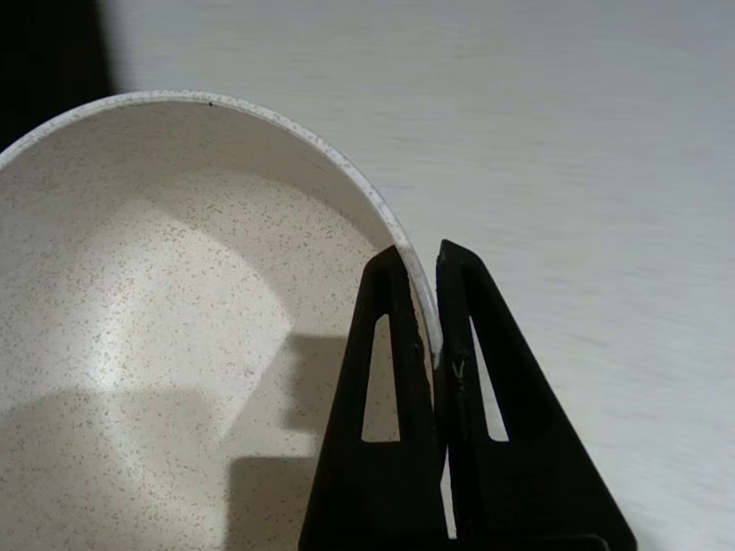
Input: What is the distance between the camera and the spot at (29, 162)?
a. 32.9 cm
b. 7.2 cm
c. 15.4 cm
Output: c
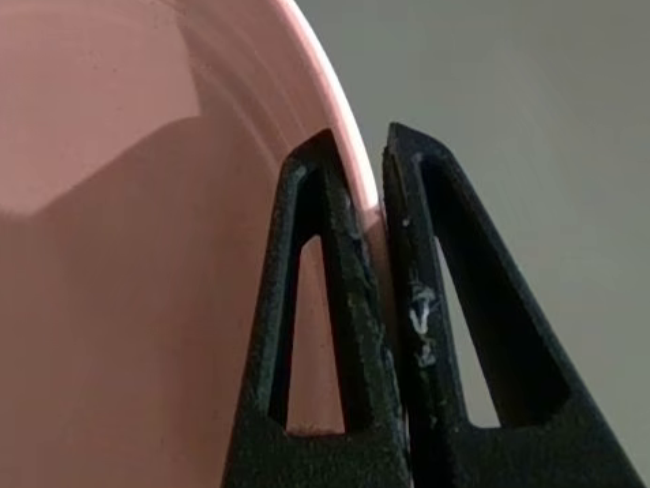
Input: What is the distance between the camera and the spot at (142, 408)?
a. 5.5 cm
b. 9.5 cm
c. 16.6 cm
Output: c
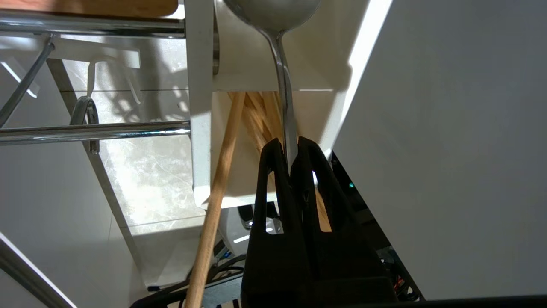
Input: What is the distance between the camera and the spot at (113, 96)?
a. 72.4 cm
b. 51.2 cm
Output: a
